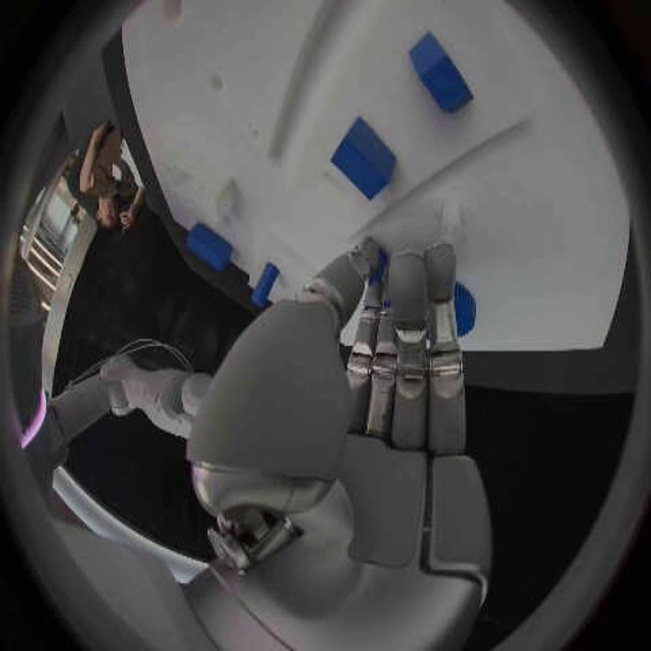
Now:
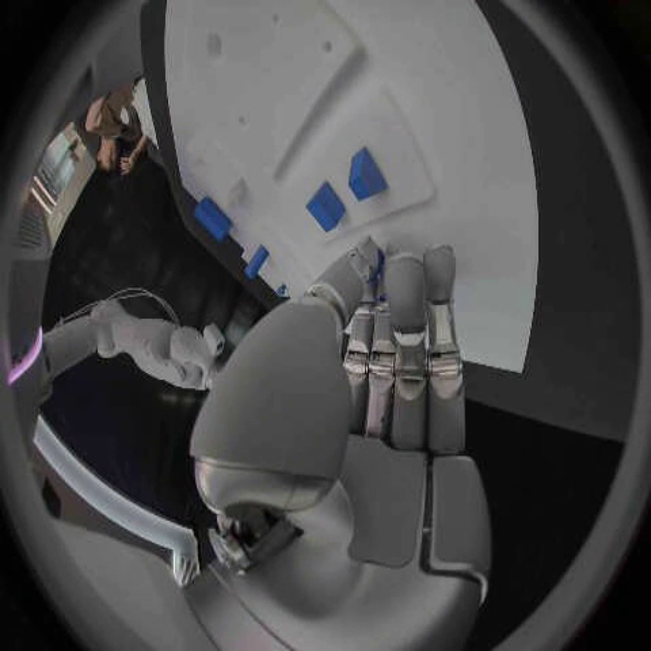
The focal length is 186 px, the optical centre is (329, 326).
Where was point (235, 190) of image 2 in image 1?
[224, 198]
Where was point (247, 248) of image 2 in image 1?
[252, 272]
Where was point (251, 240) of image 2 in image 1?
[256, 261]
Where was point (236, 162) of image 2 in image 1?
[220, 157]
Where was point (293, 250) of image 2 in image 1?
[310, 258]
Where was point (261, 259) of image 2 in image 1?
[270, 281]
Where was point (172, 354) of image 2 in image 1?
[185, 407]
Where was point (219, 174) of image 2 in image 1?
[202, 182]
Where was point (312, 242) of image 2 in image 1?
[336, 238]
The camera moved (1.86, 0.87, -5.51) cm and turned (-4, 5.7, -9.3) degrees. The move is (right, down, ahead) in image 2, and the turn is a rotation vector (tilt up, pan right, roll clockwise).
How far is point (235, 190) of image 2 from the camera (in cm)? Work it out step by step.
Same point in image 1: (224, 198)
Lens distortion: too large to triangulate
Estimated depth ≈ 16.8 cm
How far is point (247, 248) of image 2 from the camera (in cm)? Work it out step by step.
Same point in image 1: (252, 272)
Lens distortion: too large to triangulate
Estimated depth ≈ 30.7 cm
